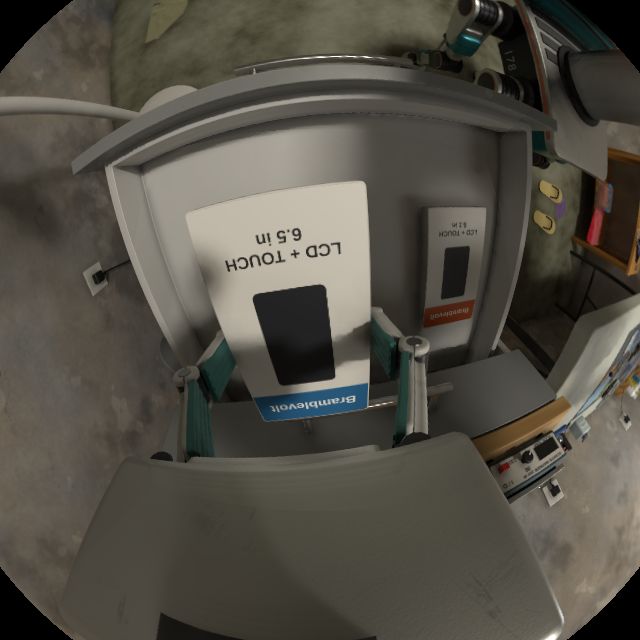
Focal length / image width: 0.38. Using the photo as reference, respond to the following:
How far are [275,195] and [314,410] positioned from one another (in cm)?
17.7

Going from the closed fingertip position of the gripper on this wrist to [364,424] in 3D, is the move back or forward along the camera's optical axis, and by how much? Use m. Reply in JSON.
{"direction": "forward", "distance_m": 0.111}

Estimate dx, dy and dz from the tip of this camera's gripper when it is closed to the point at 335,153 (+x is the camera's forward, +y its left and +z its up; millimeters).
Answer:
(73, -33, 213)

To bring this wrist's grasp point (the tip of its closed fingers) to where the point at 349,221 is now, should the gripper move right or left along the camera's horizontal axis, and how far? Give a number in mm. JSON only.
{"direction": "right", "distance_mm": 30}

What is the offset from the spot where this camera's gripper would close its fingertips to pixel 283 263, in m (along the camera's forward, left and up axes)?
(-0.037, 0.006, 0.046)

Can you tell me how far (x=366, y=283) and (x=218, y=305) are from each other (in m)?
0.09

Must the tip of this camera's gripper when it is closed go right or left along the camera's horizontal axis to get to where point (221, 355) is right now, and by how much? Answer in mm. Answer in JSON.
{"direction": "left", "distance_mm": 50}

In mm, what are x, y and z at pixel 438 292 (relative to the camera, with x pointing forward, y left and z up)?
(333, -177, 41)

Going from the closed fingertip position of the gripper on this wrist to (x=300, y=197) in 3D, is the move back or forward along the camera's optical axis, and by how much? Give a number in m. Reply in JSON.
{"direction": "back", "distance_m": 0.057}

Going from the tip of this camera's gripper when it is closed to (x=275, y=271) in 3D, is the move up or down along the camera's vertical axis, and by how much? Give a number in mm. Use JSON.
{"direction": "up", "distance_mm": 42}

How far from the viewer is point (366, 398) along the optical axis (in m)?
0.21

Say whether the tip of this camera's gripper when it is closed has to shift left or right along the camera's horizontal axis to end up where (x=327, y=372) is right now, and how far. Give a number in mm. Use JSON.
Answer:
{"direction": "right", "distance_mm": 20}

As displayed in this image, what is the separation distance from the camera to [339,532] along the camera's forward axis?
0.102 feet

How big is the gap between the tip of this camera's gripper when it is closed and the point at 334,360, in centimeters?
3.0

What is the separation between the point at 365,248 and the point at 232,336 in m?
0.10

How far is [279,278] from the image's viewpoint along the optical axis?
0.455ft

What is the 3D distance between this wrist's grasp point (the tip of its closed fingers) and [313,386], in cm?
4.5

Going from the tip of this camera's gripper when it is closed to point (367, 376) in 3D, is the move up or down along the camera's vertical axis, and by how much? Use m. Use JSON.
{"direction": "down", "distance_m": 0.031}

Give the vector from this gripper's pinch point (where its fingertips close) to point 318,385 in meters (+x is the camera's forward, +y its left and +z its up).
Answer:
(0.020, -0.013, -0.038)

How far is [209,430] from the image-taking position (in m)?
0.10
